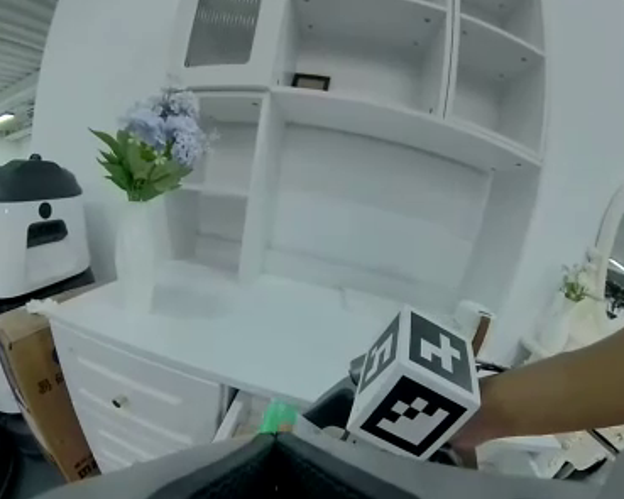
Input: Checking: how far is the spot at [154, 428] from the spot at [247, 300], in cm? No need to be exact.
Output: 35 centimeters
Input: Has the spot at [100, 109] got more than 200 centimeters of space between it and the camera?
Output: No
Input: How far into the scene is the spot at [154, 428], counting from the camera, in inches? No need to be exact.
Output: 13 inches
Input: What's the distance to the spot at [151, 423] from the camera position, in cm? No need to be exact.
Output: 34 centimeters
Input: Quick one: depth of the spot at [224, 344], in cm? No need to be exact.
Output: 38 centimeters
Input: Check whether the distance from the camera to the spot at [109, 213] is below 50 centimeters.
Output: No
